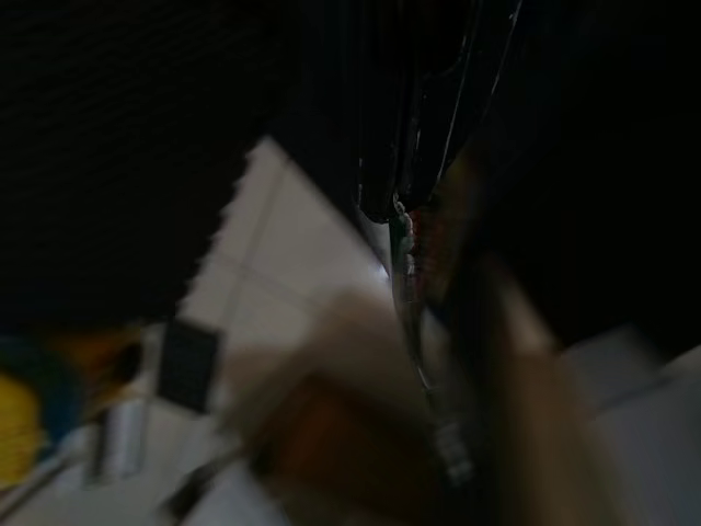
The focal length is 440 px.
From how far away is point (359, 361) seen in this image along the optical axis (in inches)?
32.55

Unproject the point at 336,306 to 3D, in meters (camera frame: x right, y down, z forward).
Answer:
(-0.028, 0.065, 0.802)

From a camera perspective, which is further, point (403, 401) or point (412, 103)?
point (403, 401)

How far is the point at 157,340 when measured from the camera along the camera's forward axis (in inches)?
34.76

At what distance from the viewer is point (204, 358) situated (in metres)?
0.88

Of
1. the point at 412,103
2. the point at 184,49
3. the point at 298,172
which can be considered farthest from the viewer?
the point at 298,172

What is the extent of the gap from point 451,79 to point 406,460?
2.629 feet

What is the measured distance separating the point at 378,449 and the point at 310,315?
268mm

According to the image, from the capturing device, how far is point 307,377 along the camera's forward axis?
85.4cm

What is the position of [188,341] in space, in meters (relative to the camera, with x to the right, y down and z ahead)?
(-0.327, 0.141, 0.872)

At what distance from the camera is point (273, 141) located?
2.393 feet

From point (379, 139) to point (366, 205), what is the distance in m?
0.02

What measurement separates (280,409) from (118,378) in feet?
1.22

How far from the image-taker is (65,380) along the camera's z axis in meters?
0.81

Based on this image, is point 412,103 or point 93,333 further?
point 93,333

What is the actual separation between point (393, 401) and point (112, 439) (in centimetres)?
66.7

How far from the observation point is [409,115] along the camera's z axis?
70 mm

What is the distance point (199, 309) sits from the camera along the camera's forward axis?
86.7cm

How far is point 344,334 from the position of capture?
2.681 ft

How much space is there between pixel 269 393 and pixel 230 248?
0.998 feet

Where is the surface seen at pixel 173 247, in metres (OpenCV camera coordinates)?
(-0.327, -0.043, 0.796)

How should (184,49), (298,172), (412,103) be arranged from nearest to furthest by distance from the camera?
(412,103) → (184,49) → (298,172)
